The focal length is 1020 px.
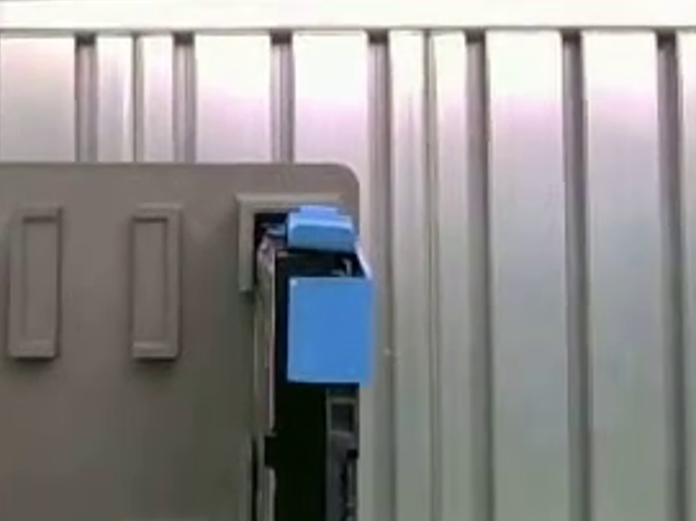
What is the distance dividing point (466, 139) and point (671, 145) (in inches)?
3.40

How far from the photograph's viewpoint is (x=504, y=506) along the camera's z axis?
0.427 metres

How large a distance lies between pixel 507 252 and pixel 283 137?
0.336 ft

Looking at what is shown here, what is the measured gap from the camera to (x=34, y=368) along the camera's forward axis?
0.398 m

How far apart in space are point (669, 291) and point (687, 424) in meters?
0.055

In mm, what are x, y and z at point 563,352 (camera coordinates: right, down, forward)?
(87, 37, 426)

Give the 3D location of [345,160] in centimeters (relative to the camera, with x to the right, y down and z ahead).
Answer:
(-0.1, -4.1, 41.3)

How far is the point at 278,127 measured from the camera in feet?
1.351

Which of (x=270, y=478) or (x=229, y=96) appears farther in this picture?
(x=229, y=96)

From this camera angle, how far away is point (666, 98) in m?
0.427

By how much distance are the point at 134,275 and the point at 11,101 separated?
88 mm

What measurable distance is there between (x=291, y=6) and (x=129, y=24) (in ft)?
0.218

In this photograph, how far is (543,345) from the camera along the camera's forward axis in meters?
0.425

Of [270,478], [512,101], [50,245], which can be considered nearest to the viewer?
[270,478]

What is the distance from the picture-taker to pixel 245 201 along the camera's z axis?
0.395 metres

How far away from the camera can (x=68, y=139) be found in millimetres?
401

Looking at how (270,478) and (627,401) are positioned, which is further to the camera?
(627,401)

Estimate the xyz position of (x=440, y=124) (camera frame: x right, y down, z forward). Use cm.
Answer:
(3.7, -5.6, 41.6)

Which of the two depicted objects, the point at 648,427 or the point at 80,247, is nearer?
the point at 80,247

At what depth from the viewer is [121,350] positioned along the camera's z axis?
400mm

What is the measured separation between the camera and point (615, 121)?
423 millimetres

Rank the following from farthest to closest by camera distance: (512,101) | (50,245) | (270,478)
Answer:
(512,101) > (50,245) > (270,478)

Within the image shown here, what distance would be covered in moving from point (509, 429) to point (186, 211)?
15.8 cm
